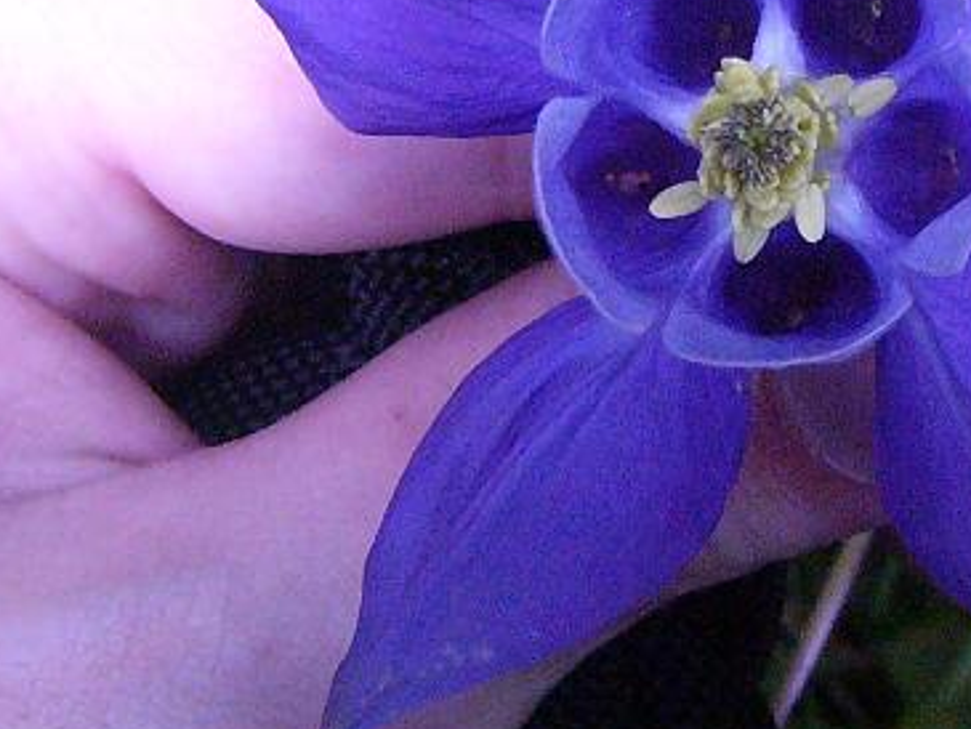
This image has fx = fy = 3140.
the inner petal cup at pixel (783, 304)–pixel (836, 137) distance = 0.008 m.
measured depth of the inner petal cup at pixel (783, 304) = 0.146 m.
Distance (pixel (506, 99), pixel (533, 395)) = 0.013 m.
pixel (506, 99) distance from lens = 0.142 m.
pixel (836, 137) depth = 0.145 m.
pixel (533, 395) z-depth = 0.141 m.
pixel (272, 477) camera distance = 0.152 m.
